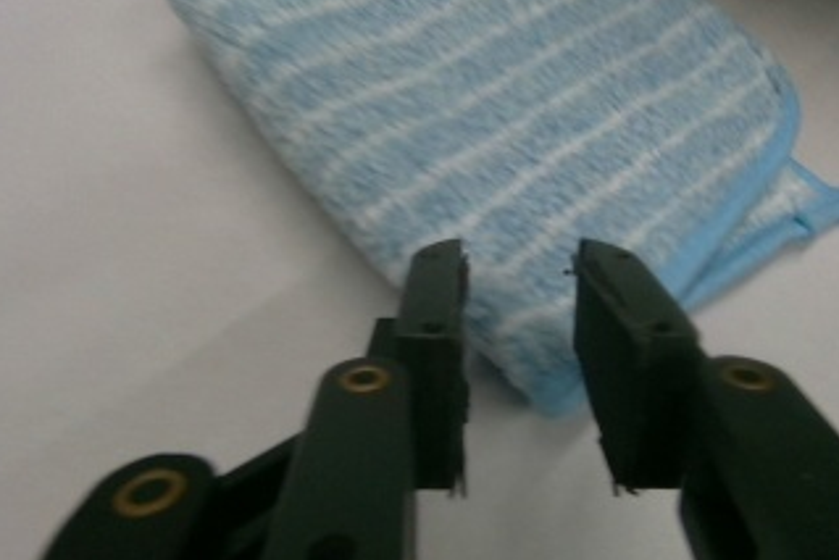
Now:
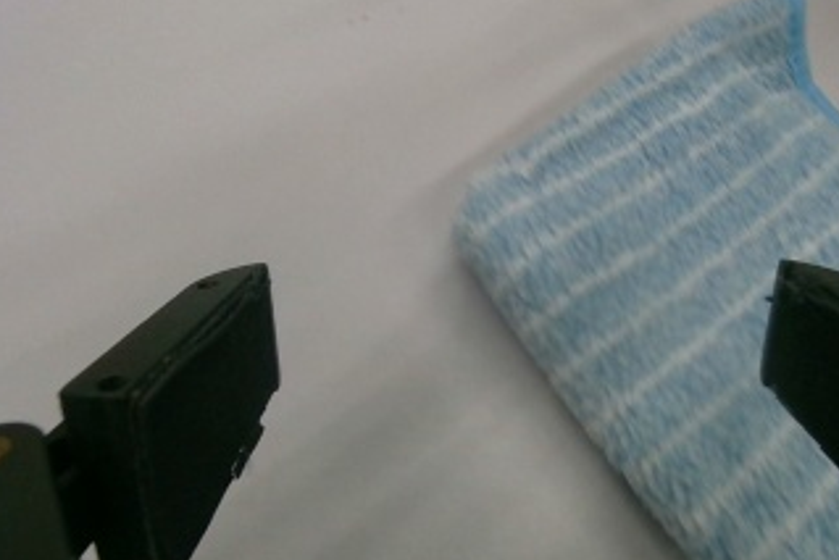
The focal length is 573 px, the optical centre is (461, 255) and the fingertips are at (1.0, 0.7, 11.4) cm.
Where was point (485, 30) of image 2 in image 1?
out of view
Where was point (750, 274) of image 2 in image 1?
[472, 29]
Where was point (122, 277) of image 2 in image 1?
out of view
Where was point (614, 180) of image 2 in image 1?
out of view
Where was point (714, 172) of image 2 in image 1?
out of view
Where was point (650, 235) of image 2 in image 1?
out of view
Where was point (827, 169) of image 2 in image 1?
out of view
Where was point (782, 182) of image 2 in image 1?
out of view
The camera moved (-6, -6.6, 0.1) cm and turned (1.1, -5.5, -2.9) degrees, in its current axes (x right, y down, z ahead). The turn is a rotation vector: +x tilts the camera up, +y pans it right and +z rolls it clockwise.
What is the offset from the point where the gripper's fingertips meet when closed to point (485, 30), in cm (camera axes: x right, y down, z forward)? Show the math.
Same point in image 1: out of view, so can't triangulate
Depth by eye ≈ 22.6 cm
Right of the camera = (x − centre x) × depth / focal length = (485 − 461) × 22.6 / 573 = 0.9 cm
Down from the camera = (y − centre y) × depth / focal length = (30 − 255) × 22.6 / 573 = -8.9 cm
From the fingertips = (right, down, depth) − fingertips = (0.9, -8.9, 22.6) − (1.0, 0.7, 11.4) = (-0.1, -9.6, 11.2) cm
Would the fingertips close on that exact spot? no
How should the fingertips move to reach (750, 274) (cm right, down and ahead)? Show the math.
Same point in image 1: (472, 29)
Lens distortion: small
Without the rotation = (472, 29) rotated by (-1.1, 5.5, 2.9) degrees = (538, 42)
Disparity in y = 42 − 274 = -232 px
Pixels from centre = 42 − 255 = -213 px
Depth = (focal length × move down − pixels from centre × move ahead) / disparity = (573 × (-6.6) − (-213) × 0.1) / (-232) = (-3781.8 − (-21.3)) / (-232) = -3760.5 / (-232) = 16.2 cm
Right of the camera = (x − centre x) × depth / focal length = (750 − 461) × 16.2 / 573 = 8.2 cm
Down from the camera = (y − centre y) × depth / focal length = (274 − 255) × 16.2 / 573 = 0.5 cm
From the fingertips = (right, down, depth) − fingertips = (8.2, 0.5, 16.2) − (1.0, 0.7, 11.4) = (7.2, -0.2, 4.8) cm
Would the fingertips close on that exact spot? no
